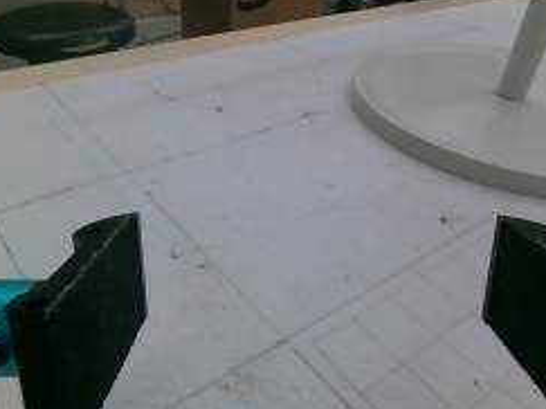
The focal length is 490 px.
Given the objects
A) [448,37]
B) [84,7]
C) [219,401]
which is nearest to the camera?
[219,401]

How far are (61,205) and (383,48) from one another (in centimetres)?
27.4

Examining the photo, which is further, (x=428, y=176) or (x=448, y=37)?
(x=448, y=37)

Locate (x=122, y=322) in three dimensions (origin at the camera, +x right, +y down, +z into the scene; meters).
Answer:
(-0.028, 0.022, 0.091)

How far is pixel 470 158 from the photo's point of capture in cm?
25.6

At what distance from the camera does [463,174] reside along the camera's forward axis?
0.26 m

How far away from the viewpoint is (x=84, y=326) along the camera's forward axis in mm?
76

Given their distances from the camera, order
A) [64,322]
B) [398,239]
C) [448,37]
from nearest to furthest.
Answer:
[64,322] → [398,239] → [448,37]

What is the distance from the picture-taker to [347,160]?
0.875ft

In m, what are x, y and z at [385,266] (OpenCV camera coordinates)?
(0.046, 0.026, 0.201)

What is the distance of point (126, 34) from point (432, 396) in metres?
1.09

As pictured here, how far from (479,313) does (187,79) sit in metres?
0.25

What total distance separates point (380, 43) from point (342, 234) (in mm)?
274

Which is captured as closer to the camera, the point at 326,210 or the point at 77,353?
the point at 77,353

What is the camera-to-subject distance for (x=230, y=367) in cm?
15.7

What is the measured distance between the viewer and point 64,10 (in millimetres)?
1120

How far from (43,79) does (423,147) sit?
0.818 ft

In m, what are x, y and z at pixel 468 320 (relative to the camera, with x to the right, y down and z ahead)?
(0.072, 0.043, 0.180)

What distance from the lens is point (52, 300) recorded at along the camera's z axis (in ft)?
0.22

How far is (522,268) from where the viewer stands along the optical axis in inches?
3.66

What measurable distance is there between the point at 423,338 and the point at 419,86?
20.7cm

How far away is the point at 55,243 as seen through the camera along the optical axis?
19.8cm

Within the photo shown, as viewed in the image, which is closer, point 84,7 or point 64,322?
point 64,322
